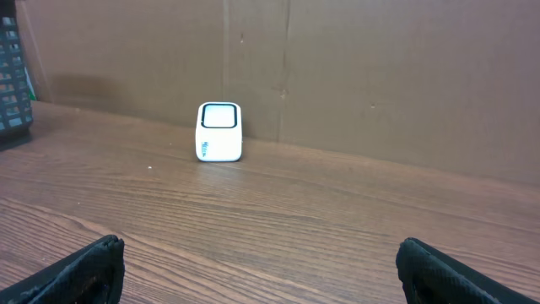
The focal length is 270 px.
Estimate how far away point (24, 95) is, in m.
0.55
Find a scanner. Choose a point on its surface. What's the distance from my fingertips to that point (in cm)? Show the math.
Where the fingertips would meet: at (267, 251), depth ≈ 9.5 cm
Scanner: at (218, 132), depth ≈ 53.2 cm
Ahead = object depth − fingertip depth = 53.2 − 9.5 = 43.7 cm
Right of the fingertips ≈ -9.4 cm
Down from the fingertips ≈ -7.1 cm
Total distance = √(ahead² + right² + down²) = √(43.7² + (-9.4)² + (-7.1)²) = 45.3 cm
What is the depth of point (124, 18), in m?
0.66
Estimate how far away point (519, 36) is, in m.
0.45
